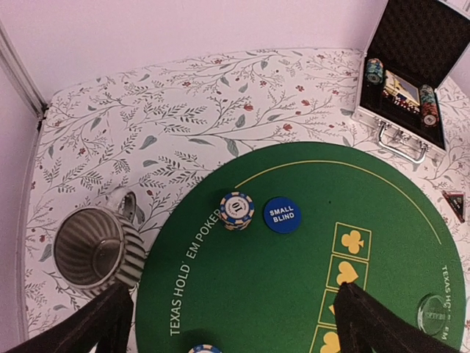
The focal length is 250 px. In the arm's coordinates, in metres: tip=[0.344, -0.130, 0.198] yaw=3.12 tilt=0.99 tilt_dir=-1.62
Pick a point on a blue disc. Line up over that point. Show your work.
Blue disc: pixel (283, 216)
Going straight down, the gripper lands at: (226, 306)
Gap right in the image ≈ 0.070 m
Gap up in the image ≈ 0.110 m
Image right, in the arm's axes = (cos(yaw), sin(yaw)) = (cos(3.12), sin(3.12)) = (-1.000, 0.022)
Image up, in the arm's axes = (-sin(yaw), cos(yaw)) = (-0.022, -1.000)
Move = gap right · image right + gap up · image up = 0.070 · (-1.000, 0.022) + 0.110 · (-0.022, -1.000) = (-0.072, -0.108) m
Goal = tip + move = (0.344, -0.130) + (-0.072, -0.108) = (0.272, -0.238) m
Distance to move = √((-0.072)² + (-0.108)²) = 0.130 m
Lined up before moving (within 0.02 m)? 0.130 ≥ 0.02, so no
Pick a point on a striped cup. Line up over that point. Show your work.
Striped cup: pixel (98, 245)
Going straight down, the gripper lands at: (226, 306)
Gap right in the image ≈ -0.158 m
Gap up in the image ≈ 0.058 m
Image right, in the arm's axes = (cos(yaw), sin(yaw)) = (cos(3.12), sin(3.12)) = (-1.000, 0.022)
Image up, in the arm's axes = (-sin(yaw), cos(yaw)) = (-0.022, -1.000)
Move = gap right · image right + gap up · image up = -0.158 · (-1.000, 0.022) + 0.058 · (-0.022, -1.000) = (0.157, -0.061) m
Goal = tip + move = (0.344, -0.130) + (0.157, -0.061) = (0.501, -0.191) m
Distance to move = √(0.157² + (-0.061)²) = 0.168 m
Lined up before moving (within 0.02 m)? 0.168 ≥ 0.02, so no
